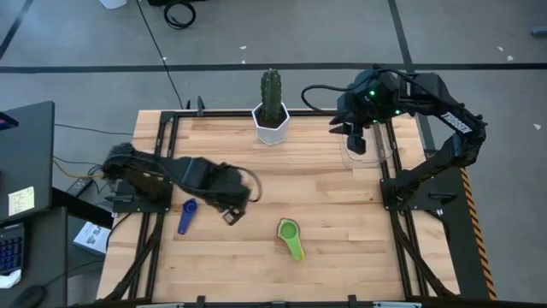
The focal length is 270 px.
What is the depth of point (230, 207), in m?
0.70
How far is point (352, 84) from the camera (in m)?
0.69
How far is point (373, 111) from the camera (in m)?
0.62
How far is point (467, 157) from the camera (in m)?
0.66
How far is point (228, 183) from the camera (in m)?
0.61
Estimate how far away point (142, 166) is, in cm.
58.8
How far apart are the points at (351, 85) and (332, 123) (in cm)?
11.0
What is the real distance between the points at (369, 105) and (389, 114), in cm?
4.8
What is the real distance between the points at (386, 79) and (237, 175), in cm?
41.7
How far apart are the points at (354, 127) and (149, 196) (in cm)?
66.9
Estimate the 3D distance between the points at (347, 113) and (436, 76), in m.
0.18
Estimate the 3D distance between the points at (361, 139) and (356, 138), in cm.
2.1
